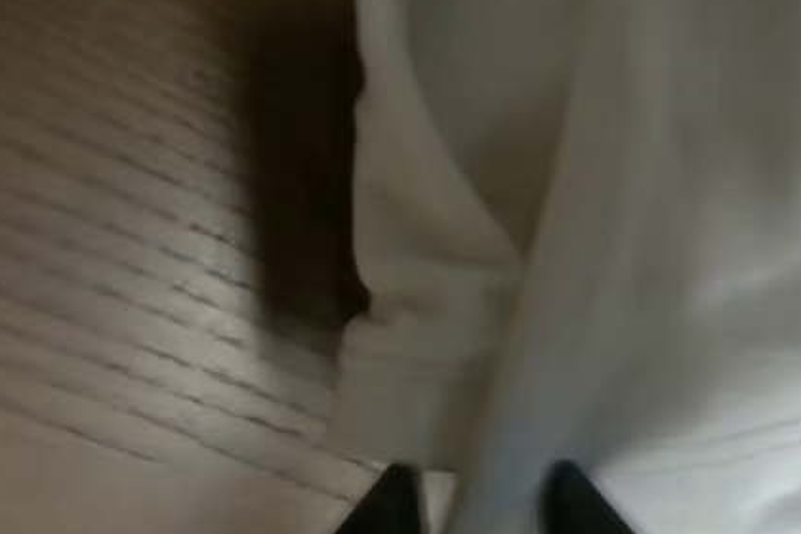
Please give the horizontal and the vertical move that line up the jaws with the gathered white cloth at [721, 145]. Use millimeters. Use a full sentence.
The horizontal and vertical correction to target the gathered white cloth is 46 millimetres right and 43 millimetres up.
